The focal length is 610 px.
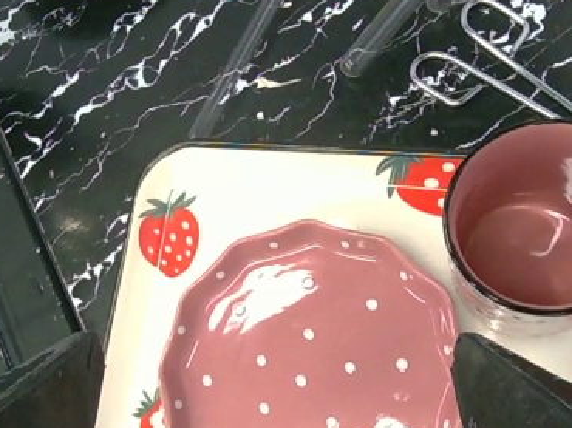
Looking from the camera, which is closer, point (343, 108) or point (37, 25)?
point (343, 108)

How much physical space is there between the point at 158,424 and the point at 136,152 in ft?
0.68

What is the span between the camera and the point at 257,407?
1.244 feet

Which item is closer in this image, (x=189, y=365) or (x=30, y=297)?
(x=189, y=365)

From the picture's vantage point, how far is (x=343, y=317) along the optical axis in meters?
0.38

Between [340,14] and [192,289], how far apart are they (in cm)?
22.8

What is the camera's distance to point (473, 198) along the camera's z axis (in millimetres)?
314

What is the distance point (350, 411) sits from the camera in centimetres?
36.2

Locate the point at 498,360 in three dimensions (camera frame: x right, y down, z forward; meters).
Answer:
(0.042, 0.029, 0.118)

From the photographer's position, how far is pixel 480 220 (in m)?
0.36

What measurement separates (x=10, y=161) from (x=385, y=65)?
32.1 centimetres

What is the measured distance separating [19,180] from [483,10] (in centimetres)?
38.4

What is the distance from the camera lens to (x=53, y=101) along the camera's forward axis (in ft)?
1.70

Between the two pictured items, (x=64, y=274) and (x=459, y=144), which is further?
(x=64, y=274)

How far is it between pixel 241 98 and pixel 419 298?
0.666ft

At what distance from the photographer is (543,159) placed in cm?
29.8

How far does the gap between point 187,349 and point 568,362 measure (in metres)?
0.24

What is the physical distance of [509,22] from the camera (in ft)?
1.37

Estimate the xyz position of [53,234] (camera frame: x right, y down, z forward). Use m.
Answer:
(-0.185, 0.016, 0.480)

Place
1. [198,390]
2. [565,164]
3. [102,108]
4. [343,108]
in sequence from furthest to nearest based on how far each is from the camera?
[102,108]
[343,108]
[198,390]
[565,164]

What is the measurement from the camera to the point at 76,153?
49.5 centimetres

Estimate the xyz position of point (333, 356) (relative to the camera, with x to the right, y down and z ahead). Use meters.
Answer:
(0.030, 0.089, 0.375)

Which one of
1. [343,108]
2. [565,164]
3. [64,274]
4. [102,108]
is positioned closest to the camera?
[565,164]
